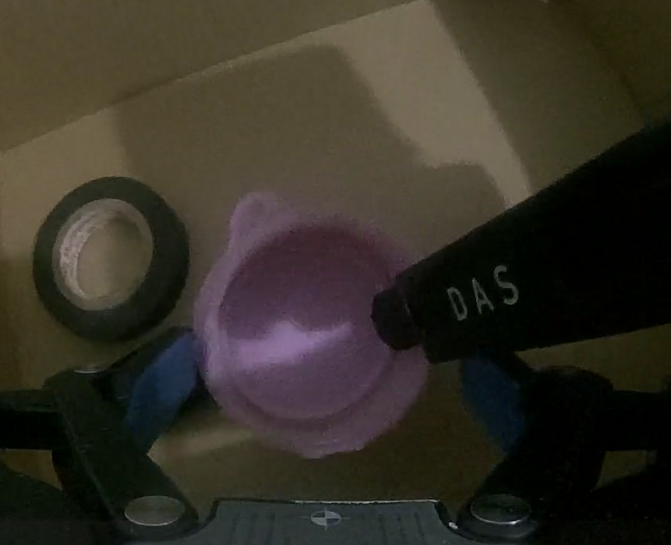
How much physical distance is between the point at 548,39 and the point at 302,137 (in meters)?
0.124

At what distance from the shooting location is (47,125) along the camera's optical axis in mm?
244

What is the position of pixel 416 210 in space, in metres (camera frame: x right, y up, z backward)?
(0.032, 0.024, -0.227)

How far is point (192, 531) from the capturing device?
2.48 inches

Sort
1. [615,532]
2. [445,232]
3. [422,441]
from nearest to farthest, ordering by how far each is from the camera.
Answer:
[615,532]
[422,441]
[445,232]

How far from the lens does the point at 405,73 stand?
0.244m

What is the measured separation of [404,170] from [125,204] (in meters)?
0.112

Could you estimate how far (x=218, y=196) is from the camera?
23.5 cm

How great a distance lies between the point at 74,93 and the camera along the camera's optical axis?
23.4cm

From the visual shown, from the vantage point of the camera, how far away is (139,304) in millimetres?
213

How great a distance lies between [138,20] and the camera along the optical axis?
0.691 feet

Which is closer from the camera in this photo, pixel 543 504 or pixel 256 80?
pixel 543 504

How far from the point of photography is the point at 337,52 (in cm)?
24.9

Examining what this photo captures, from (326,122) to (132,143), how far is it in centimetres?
8.7

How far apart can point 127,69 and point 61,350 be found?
123 millimetres

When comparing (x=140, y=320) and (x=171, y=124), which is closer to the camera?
(x=140, y=320)

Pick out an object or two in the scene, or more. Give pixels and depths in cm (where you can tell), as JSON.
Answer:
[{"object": "black tape roll", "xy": [111, 255], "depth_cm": 22.7}, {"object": "purple bowl-shaped funnel", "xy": [307, 337]}]

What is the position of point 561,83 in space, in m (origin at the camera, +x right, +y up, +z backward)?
(0.101, 0.081, -0.237)
